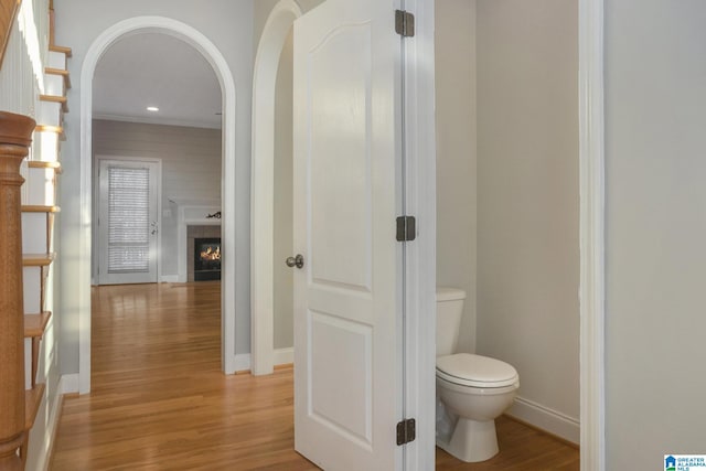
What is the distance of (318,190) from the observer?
2.35 meters

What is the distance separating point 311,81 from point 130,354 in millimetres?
3096

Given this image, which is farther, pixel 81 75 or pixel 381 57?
pixel 81 75

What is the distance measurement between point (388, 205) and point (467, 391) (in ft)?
3.20

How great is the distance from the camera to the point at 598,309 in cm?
137

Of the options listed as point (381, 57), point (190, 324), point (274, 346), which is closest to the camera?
point (381, 57)

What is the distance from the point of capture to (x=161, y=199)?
9.15 metres

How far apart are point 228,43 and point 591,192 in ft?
10.5

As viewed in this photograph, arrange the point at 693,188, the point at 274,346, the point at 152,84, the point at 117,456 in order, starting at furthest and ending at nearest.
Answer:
the point at 152,84 → the point at 274,346 → the point at 117,456 → the point at 693,188

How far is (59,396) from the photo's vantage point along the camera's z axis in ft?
9.77

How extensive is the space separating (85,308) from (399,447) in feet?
7.92

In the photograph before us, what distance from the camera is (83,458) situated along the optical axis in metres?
2.38

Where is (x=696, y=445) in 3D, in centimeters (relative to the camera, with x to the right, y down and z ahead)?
(82, 50, 118)

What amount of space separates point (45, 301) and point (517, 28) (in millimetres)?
2783

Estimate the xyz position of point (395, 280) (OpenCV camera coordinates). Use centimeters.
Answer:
(17, 18, 195)

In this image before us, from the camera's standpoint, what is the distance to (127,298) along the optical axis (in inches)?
288

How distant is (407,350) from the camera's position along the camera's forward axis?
1969 mm

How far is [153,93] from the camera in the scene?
7027mm

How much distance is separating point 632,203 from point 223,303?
3.10 meters

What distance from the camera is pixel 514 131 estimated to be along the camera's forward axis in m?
2.87

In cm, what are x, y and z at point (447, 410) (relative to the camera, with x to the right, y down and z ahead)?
(49, 92, 259)

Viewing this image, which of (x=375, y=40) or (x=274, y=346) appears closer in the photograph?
(x=375, y=40)
